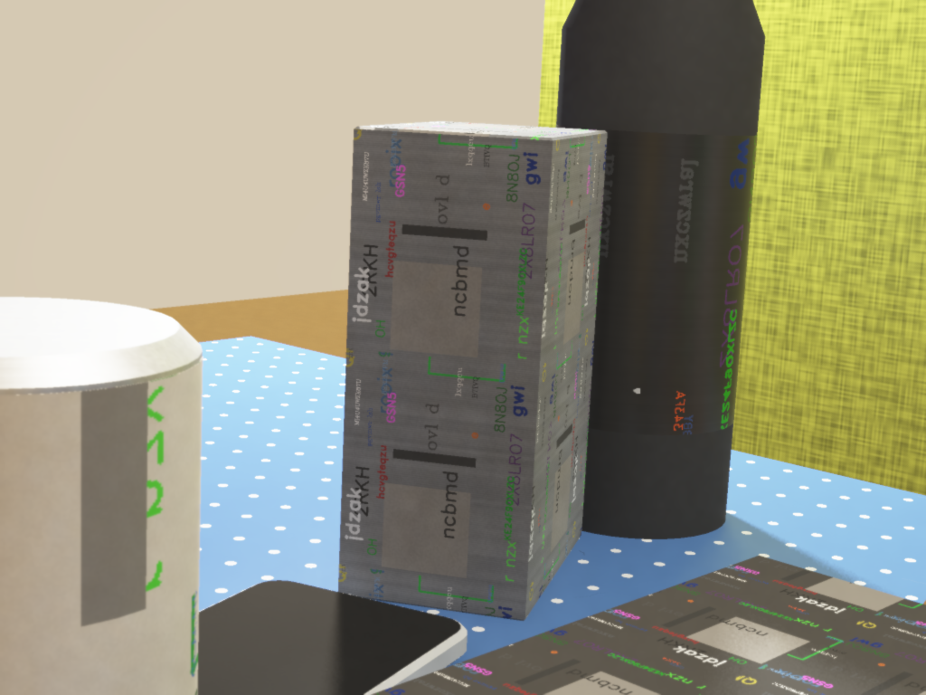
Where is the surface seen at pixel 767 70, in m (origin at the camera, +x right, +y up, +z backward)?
(0.202, 0.184, -0.985)

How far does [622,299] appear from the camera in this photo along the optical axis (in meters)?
0.540

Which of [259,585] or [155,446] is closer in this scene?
[155,446]

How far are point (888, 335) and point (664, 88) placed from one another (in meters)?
0.474

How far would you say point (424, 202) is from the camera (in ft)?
1.477

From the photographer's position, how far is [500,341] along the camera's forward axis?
0.451 meters

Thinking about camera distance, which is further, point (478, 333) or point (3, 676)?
point (478, 333)

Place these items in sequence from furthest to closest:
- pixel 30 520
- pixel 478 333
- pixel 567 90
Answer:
pixel 567 90 → pixel 478 333 → pixel 30 520

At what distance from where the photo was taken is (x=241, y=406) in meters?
0.737

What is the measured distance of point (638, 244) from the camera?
53.5cm

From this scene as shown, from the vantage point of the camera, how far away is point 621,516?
0.554 meters

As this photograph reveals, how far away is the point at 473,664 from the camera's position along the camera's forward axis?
35.5 centimetres

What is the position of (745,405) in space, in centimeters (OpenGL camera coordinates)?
(19.5, -4.0, -102.3)

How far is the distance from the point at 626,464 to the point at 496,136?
0.160 m

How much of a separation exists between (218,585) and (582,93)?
21.7 cm

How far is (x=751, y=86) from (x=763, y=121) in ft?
1.524

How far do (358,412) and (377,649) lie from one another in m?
0.083

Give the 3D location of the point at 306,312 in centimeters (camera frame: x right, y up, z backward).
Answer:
(-58.7, 13.0, -556.2)

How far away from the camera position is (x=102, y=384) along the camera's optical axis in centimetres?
22.8

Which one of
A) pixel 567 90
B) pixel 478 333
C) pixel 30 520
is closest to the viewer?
pixel 30 520

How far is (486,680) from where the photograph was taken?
0.346 meters

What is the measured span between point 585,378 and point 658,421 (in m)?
0.036
